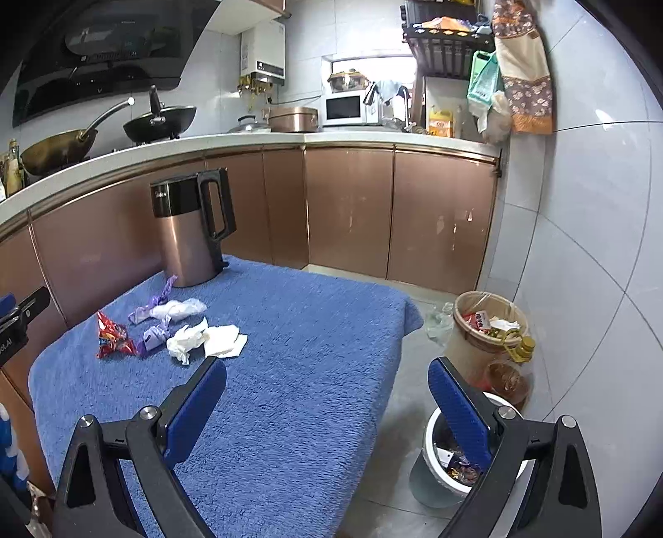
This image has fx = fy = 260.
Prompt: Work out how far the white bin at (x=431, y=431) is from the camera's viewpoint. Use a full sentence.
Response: Looking through the camera, the white bin at (x=431, y=431) is about 40.6 cm away.

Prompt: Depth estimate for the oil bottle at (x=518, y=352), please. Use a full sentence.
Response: The range from the camera to the oil bottle at (x=518, y=352) is 48.0 cm.

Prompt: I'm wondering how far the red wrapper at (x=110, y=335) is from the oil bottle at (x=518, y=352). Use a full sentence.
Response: The distance from the oil bottle at (x=518, y=352) to the red wrapper at (x=110, y=335) is 83.7 cm.

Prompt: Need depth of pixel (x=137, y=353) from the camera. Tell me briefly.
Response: The range from the camera to pixel (x=137, y=353) is 31.9 cm.

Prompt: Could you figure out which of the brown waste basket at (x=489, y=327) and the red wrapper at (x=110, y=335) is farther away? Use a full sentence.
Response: Between the red wrapper at (x=110, y=335) and the brown waste basket at (x=489, y=327), the one that lies farther from the camera is the brown waste basket.

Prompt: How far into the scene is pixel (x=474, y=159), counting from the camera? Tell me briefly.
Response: From the lens, pixel (x=474, y=159) is about 81.1 cm away.

